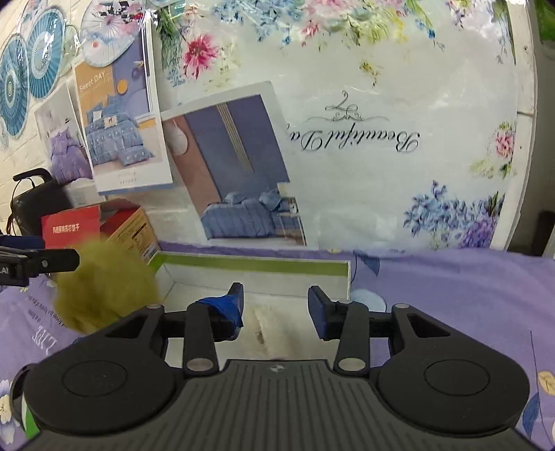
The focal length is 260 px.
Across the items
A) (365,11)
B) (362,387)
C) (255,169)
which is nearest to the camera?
(362,387)

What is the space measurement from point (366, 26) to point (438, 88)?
0.106m

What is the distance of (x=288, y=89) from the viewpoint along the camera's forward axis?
10.72 inches

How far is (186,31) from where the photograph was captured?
0.829 feet

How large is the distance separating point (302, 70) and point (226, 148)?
13.4cm

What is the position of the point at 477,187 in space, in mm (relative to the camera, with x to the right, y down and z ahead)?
(265, -52, 266)

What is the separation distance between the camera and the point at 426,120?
0.247m

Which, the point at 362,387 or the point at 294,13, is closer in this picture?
the point at 362,387

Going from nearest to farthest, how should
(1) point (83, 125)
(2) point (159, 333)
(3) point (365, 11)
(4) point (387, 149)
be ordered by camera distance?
1. (2) point (159, 333)
2. (3) point (365, 11)
3. (4) point (387, 149)
4. (1) point (83, 125)

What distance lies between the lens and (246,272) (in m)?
0.337

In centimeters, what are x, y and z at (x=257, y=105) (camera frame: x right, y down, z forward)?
(-2.2, -12.7, 25.2)

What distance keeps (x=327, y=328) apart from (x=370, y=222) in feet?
0.886

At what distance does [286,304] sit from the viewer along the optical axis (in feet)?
1.094

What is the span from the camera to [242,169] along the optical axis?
0.328m

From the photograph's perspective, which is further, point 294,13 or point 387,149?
point 387,149

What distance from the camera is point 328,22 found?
21.3 cm

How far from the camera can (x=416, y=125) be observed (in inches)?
10.01

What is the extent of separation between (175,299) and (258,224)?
0.175m

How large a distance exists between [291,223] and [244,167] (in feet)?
0.338

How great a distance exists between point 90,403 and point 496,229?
0.453 m

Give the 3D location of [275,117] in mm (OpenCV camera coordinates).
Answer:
(-2, -114, 256)

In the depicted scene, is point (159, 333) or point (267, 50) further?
point (267, 50)

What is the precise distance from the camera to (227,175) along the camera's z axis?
343 millimetres
